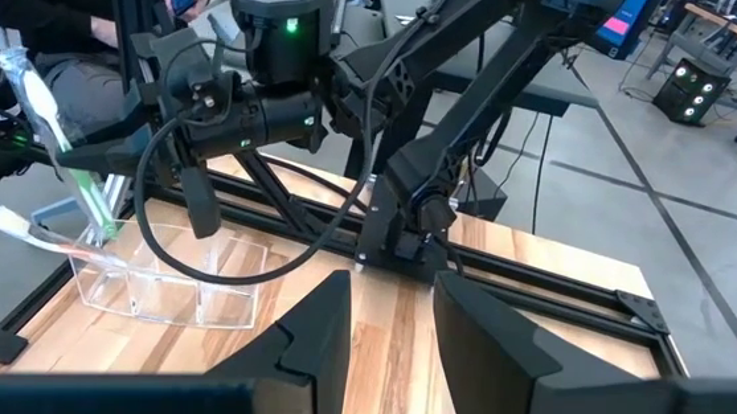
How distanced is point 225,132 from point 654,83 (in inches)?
228.50

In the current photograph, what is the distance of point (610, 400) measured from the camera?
0.144 ft

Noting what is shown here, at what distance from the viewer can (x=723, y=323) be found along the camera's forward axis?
2.12 metres

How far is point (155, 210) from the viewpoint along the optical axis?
56.7cm

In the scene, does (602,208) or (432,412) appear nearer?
(432,412)

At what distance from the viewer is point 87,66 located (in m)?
1.05

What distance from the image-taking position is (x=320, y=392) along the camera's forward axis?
0.06m

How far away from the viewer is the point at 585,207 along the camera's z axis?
8.724 feet

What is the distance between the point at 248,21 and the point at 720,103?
227.88 inches

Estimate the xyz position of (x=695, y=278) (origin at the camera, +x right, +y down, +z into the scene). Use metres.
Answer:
(1.759, 0.385, 2.360)

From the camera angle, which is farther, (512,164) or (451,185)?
(512,164)

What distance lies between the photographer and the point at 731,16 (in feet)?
13.95

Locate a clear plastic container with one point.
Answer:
(167, 286)

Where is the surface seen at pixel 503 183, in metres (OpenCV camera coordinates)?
(0.805, -0.142, 2.606)

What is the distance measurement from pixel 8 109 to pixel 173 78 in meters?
0.46

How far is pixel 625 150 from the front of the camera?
3.50m

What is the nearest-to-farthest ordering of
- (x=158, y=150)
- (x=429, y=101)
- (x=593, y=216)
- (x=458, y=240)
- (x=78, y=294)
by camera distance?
1. (x=158, y=150)
2. (x=78, y=294)
3. (x=458, y=240)
4. (x=429, y=101)
5. (x=593, y=216)

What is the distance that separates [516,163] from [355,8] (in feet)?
6.27
